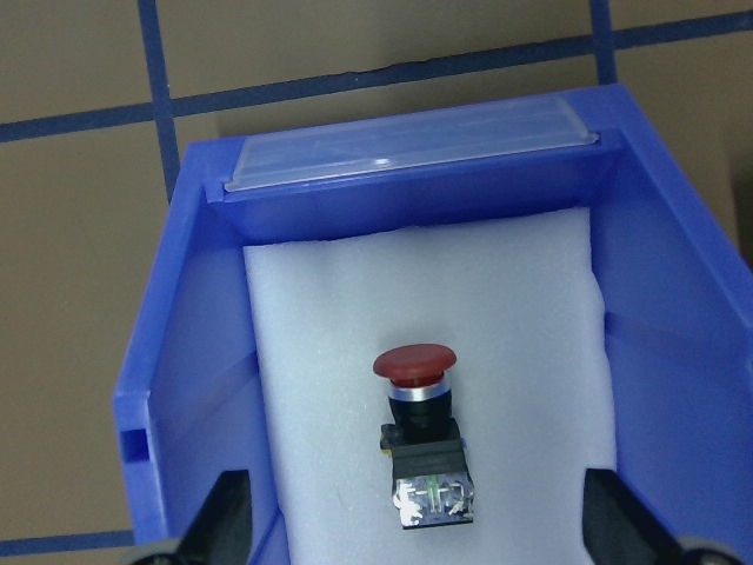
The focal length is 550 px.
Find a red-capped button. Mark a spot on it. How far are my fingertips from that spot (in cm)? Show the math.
Where the fingertips would meet: pixel (421, 480), depth ≈ 16.0 cm
Red-capped button: pixel (417, 365), depth ≈ 23.7 cm
Ahead = object depth − fingertip depth = 23.7 − 16.0 = 7.7 cm
Right of the fingertips ≈ 0.4 cm
Down from the fingertips ≈ -2.2 cm
Total distance = √(ahead² + right² + down²) = √(7.7² + 0.4² + (-2.2)²) = 8.0 cm
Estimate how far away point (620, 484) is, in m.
0.134
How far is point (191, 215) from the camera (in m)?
0.221
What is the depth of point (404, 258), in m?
0.268
